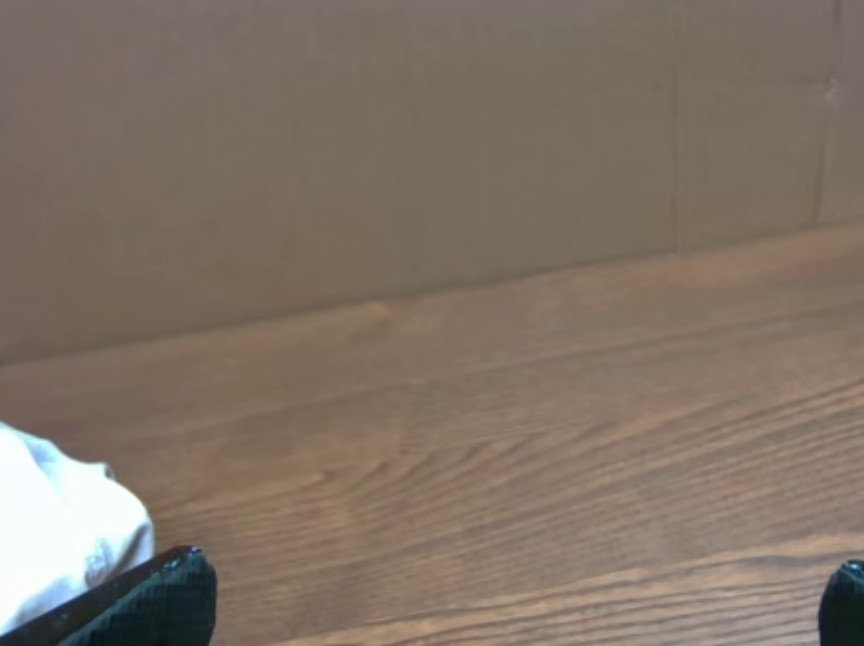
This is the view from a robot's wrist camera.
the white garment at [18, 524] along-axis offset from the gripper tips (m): 0.130
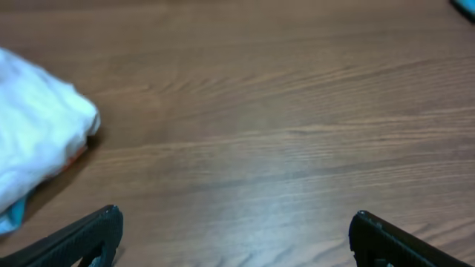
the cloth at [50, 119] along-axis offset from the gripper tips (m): 0.179
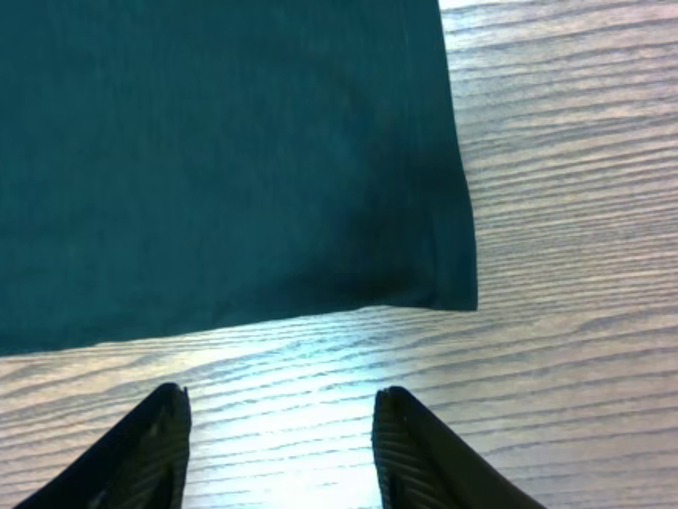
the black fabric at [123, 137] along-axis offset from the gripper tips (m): 0.184
